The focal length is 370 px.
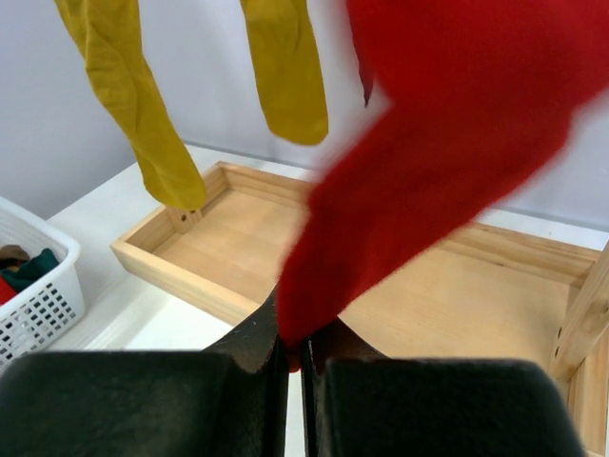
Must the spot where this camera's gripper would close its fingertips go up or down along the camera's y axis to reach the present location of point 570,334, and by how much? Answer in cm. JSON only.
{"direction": "down", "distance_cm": 6.8}

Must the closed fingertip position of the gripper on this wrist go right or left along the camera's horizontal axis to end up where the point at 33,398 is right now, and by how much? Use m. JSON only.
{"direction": "left", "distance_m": 0.020}

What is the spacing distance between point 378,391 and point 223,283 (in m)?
0.484

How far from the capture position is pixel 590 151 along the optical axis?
0.461 meters

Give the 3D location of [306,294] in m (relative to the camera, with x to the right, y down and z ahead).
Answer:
(0.001, 0.016, 0.095)

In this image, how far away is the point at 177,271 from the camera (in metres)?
0.460

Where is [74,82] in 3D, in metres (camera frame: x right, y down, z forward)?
(-0.457, -0.297, 0.733)

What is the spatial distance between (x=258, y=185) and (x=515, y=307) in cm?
41.1

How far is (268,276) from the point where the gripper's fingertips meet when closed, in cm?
35.3

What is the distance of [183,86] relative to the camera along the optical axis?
774 mm

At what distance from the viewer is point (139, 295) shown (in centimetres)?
50.7

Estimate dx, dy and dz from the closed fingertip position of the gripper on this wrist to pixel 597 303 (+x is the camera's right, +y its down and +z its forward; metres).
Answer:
(0.224, 0.034, 0.129)

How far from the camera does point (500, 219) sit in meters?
0.531

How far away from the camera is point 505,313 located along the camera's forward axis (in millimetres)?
405

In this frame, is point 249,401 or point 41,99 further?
point 41,99

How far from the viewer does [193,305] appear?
1.563 feet

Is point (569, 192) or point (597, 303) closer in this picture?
point (597, 303)

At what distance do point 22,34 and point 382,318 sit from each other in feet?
2.502

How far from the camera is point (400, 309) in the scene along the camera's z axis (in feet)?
1.406

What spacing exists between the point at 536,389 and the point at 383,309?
412 millimetres

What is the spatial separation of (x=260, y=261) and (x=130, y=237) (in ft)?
0.617

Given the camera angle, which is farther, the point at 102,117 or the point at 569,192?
the point at 102,117

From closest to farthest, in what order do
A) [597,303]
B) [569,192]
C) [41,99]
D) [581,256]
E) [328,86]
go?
[597,303] < [581,256] < [569,192] < [328,86] < [41,99]

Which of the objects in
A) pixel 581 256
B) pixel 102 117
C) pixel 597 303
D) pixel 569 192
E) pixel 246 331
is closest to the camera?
pixel 246 331

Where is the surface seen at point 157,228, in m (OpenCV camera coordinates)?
(-0.222, -0.006, 0.562)

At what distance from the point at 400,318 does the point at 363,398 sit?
1.345ft

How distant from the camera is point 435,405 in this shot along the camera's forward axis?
31 millimetres
